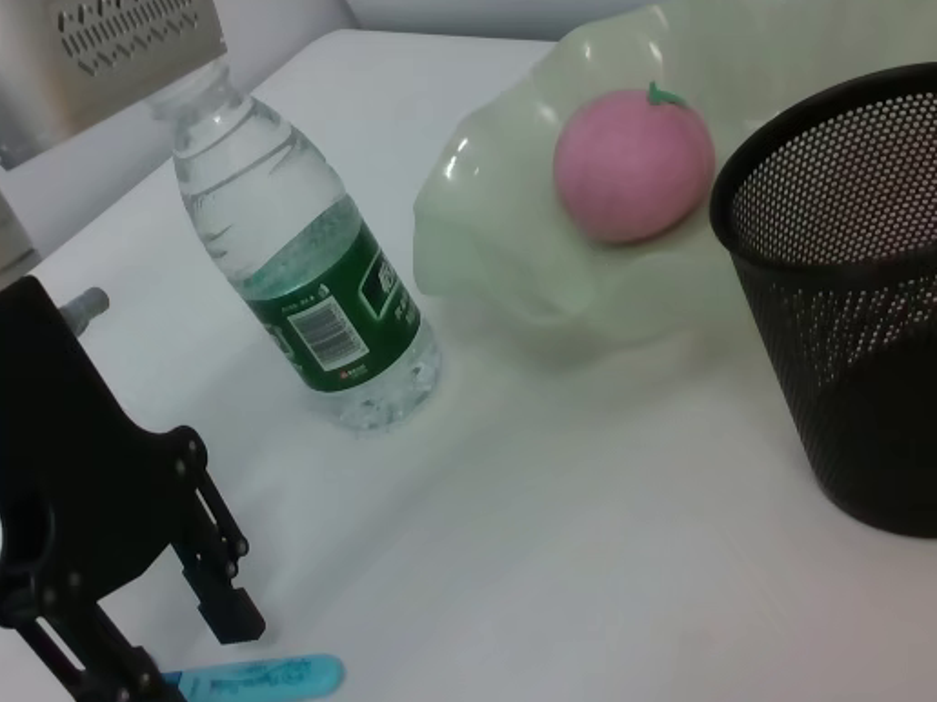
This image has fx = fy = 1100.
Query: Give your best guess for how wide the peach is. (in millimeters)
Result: I'd estimate 65 mm.
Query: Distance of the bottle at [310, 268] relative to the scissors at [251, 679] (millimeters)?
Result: Looks like 154 mm.
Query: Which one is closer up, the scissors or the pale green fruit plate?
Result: Should be the scissors.
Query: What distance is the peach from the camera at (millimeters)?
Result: 442 mm.
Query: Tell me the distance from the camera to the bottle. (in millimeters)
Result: 424 mm, roughly.
